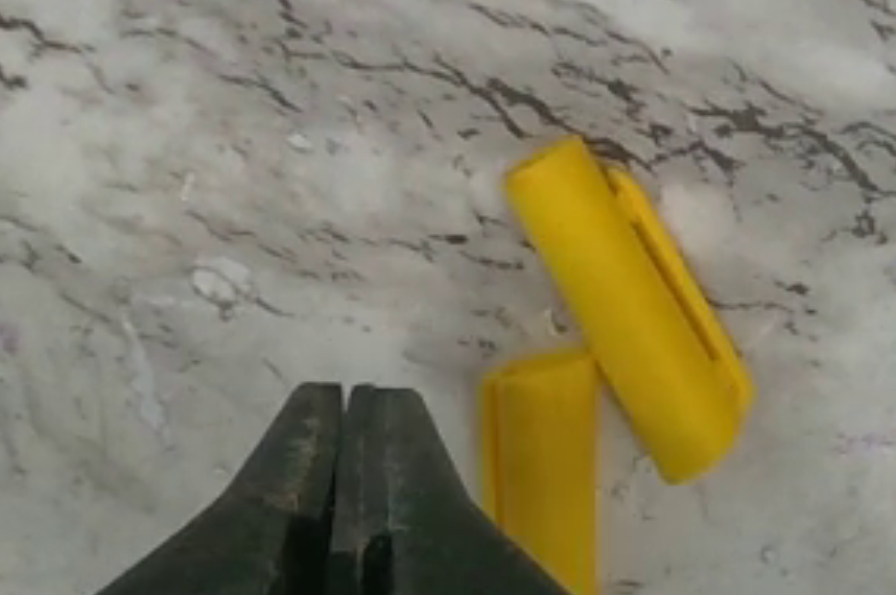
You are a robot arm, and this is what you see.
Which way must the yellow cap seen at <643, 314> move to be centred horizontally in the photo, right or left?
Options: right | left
left
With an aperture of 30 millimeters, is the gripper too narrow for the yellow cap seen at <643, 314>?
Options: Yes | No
No
